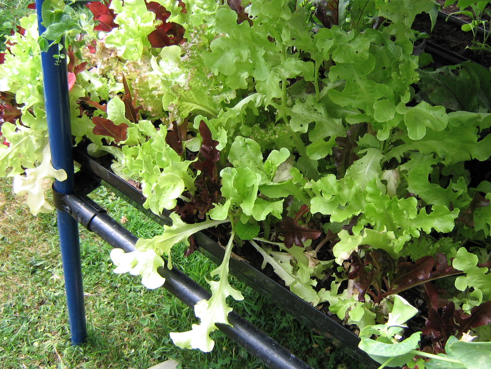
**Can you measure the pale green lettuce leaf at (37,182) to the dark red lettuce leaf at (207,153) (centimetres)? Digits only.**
26.8

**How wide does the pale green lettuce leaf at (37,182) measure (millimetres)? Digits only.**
67

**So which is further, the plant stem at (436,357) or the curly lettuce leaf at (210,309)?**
curly lettuce leaf

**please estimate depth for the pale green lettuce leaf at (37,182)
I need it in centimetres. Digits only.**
94.5

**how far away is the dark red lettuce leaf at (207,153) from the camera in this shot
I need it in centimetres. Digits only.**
84.0

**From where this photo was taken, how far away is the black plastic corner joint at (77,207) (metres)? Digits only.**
0.931

